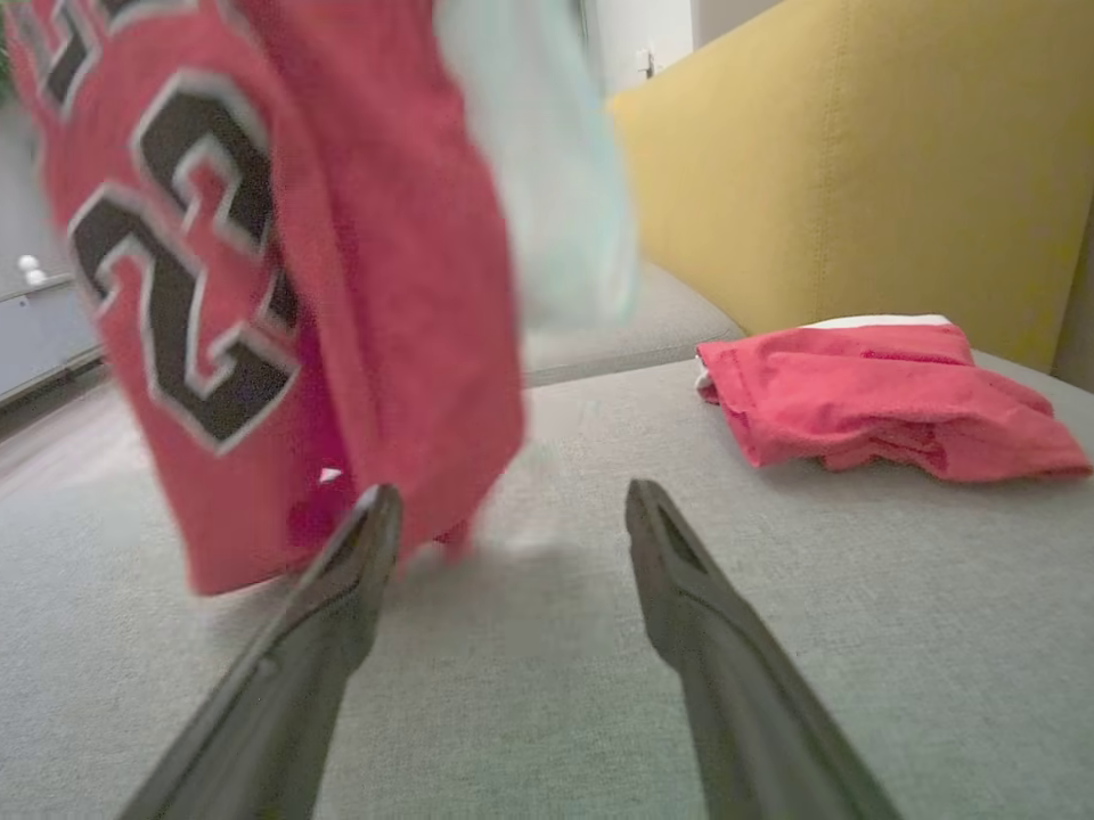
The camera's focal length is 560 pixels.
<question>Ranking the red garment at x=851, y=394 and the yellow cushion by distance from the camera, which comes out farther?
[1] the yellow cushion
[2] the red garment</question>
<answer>[1]</answer>
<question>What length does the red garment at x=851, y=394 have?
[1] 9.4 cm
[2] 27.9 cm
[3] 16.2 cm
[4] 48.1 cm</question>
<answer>[3]</answer>
